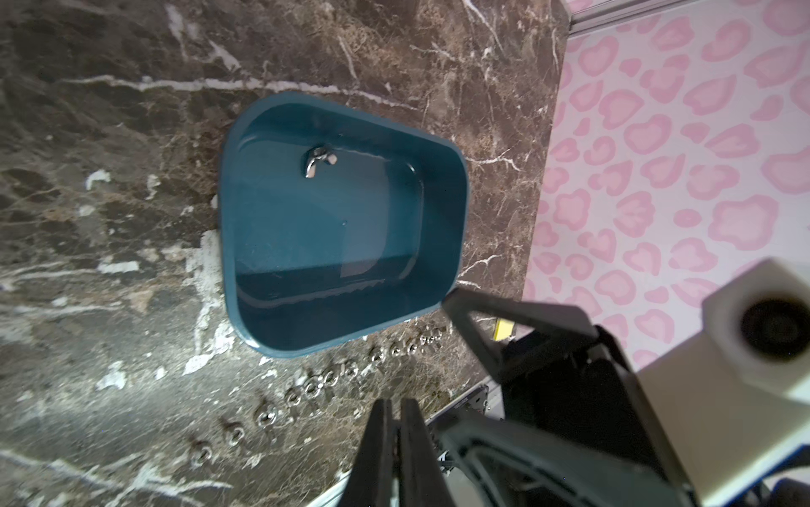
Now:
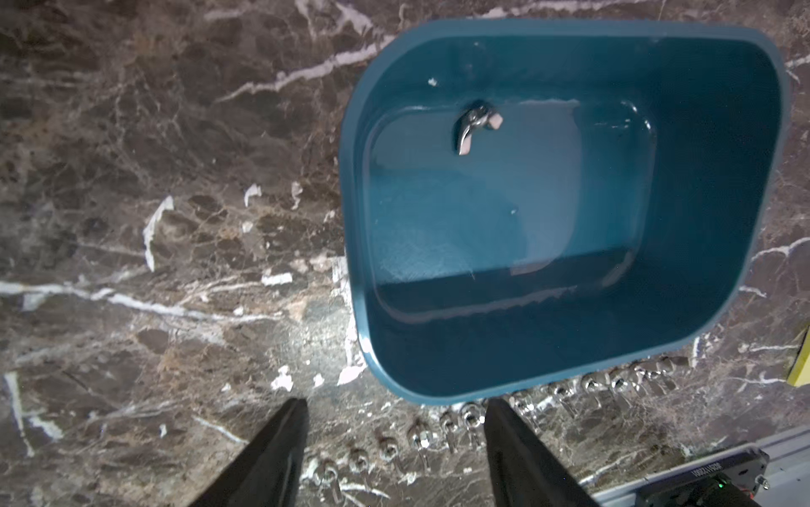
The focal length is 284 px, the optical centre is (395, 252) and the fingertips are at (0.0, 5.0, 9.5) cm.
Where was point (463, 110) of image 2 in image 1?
[310, 146]
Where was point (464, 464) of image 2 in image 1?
[304, 434]
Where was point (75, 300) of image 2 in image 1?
out of view
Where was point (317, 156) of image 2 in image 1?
[180, 156]
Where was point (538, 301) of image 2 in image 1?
[360, 289]
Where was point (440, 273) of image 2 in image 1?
[289, 266]
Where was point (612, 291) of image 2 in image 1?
[405, 282]
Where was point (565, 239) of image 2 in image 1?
[377, 247]
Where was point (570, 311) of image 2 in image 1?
[380, 294]
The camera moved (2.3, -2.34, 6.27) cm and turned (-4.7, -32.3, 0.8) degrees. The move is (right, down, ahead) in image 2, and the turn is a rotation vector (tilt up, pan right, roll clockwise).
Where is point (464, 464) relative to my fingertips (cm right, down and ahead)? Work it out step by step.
Match in image 1: (304, 434)
Lens distortion: small
With the camera's turn undone = (304, 434) rotated by (4.7, 32.3, -0.8) degrees = (471, 400)
Shift in y = 400 − 464 = -64 px
Pixels from centre = 400 − 252 = 148 px
Depth = (focal length × move down − pixels from centre × move ahead) / shift = (284 × (-2.34) − 148 × 6.27) / (-64) = (-664.56 − 927.96) / (-64) = -1592.52 / (-64) = 24.9 cm
Right of the camera ≈ 6.1 cm
Down from the camera ≈ 17.4 cm
Offset = (right, down, depth) − fingertips = (6.1, 17.4, 24.9) − (0.0, 5.0, 9.5) = (6.1, 12.4, 15.4) cm
If I closed now, would that point be between the fingertips? no
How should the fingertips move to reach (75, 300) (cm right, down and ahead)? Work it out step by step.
Match in image 1: out of view, so can't triangulate
Depth ≈ 15.8 cm
Right of the camera ≈ -17.9 cm
Down from the camera ≈ 2.5 cm
Offset = (right, down, depth) − fingertips = (-17.9, 2.5, 15.8) − (0.0, 5.0, 9.5) = (-17.9, -2.5, 6.3) cm
If I closed now, would that point be between the fingertips? no
